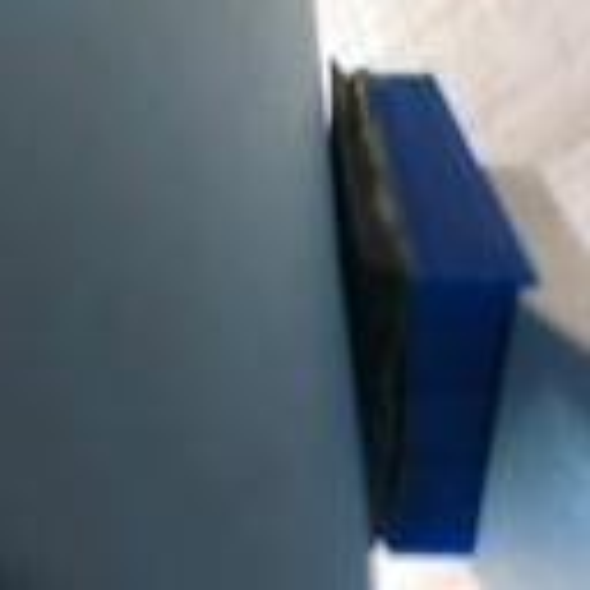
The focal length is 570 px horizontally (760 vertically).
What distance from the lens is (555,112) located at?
0.549 feet

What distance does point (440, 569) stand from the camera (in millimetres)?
255

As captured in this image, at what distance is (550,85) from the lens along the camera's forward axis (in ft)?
0.538

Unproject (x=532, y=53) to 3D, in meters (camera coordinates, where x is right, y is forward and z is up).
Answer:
(0.066, 0.161, 0.051)

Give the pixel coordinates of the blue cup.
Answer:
(454, 389)

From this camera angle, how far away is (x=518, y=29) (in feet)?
0.524

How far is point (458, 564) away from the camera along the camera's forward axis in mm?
257

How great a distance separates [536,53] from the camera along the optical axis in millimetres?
161

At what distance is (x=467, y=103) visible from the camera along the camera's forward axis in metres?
0.165

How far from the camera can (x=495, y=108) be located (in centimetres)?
16.6
